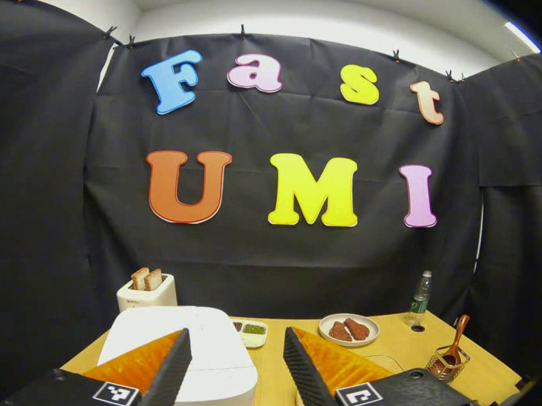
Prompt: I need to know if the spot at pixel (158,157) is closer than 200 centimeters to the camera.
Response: Yep

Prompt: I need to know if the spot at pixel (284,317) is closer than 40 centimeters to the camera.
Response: Nope

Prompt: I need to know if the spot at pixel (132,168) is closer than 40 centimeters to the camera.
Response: Nope

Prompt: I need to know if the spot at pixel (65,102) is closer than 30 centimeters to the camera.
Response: Nope

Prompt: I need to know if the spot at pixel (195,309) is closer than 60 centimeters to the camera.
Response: Yep

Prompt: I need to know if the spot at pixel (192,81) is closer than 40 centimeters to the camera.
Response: Nope

